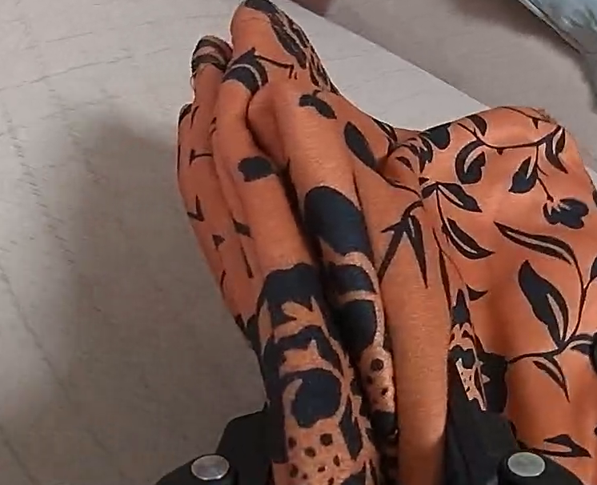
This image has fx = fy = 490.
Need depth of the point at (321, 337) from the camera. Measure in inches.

4 inches.

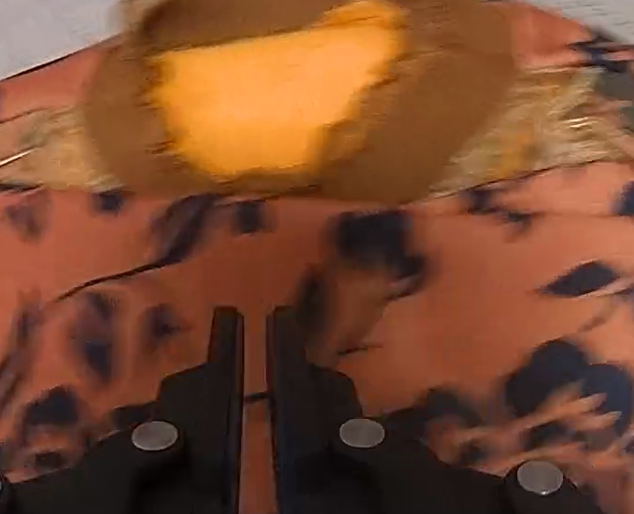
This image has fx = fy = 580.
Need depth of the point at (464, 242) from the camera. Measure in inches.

5 inches.

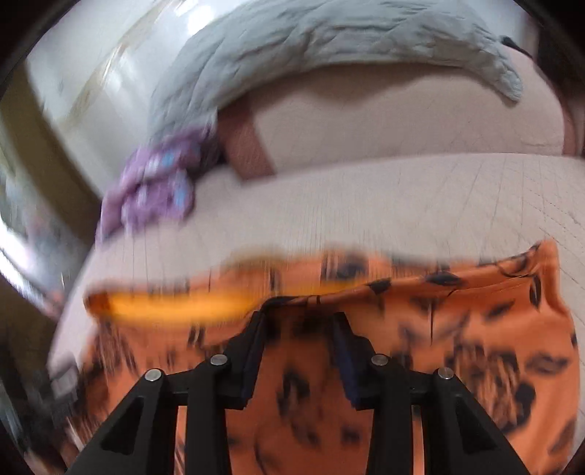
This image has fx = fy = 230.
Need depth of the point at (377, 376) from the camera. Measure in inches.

3 inches.

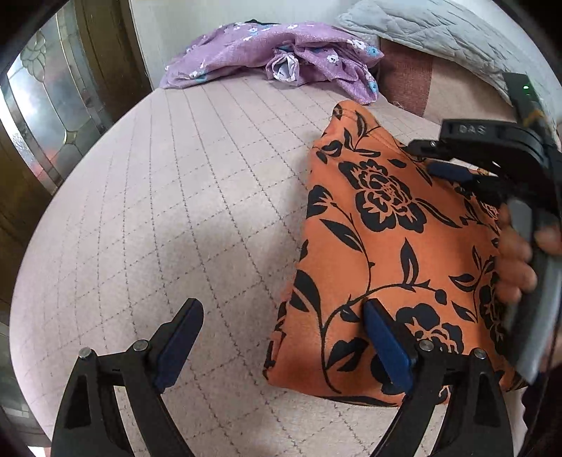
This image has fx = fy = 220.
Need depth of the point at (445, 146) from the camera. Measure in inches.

6 inches.

